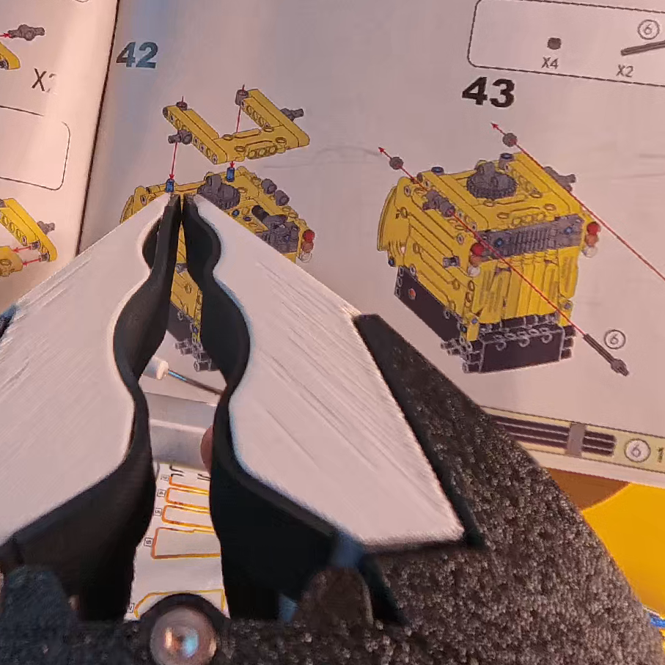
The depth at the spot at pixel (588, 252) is 0.173 meters.
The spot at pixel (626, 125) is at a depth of 0.170 meters.
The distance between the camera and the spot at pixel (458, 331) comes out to 0.172 meters.
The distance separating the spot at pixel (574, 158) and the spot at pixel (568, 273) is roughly 0.030 meters.
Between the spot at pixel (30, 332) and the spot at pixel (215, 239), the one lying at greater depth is the spot at pixel (215, 239).
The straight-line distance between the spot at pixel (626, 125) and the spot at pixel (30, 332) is 0.158 meters.
